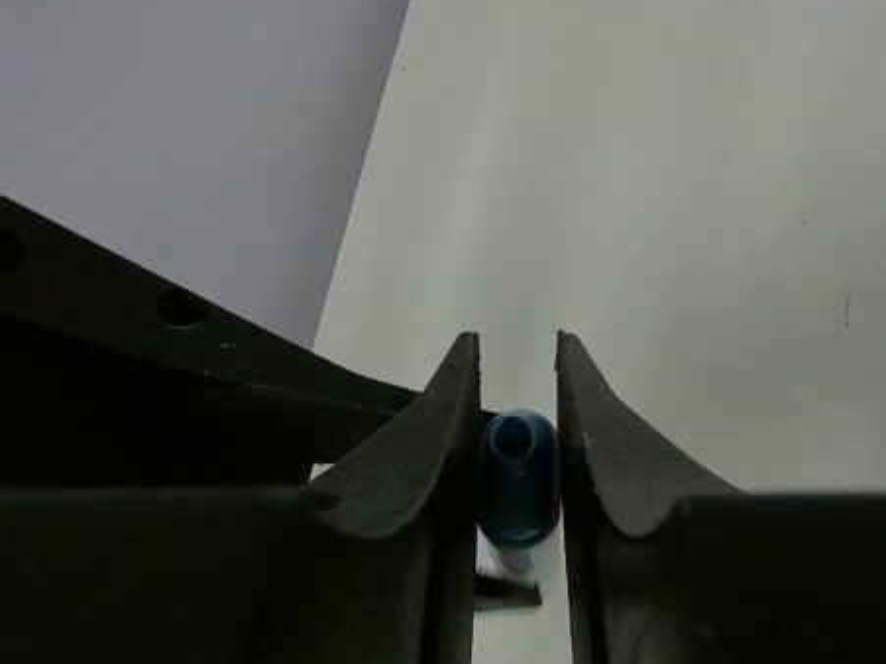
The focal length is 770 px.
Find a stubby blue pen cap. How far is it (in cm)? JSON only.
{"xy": [519, 494], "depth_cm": 11.8}
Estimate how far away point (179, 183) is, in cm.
69.6
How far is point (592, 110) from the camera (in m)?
0.47
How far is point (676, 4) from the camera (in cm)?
43.7
